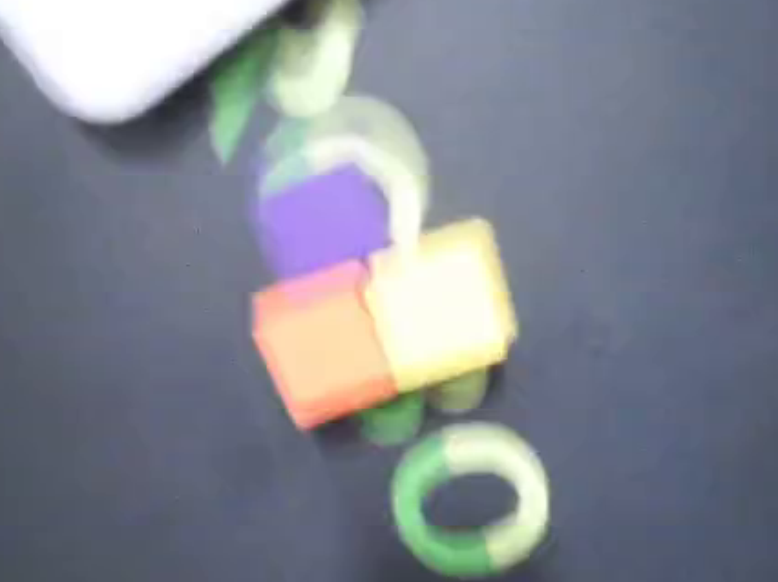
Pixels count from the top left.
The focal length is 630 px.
- Q: distance between the yellow block at (439, 291) and the orange block at (316, 340)?
- 2.6 centimeters
- How much length does the purple block at (324, 221) have?
- 3.0 centimeters
- Let's figure out how wide the purple block at (324, 221) is.
- 1.9 centimeters
- how far away is the purple block at (324, 221) from the camera in this shot
- 14.5 centimeters
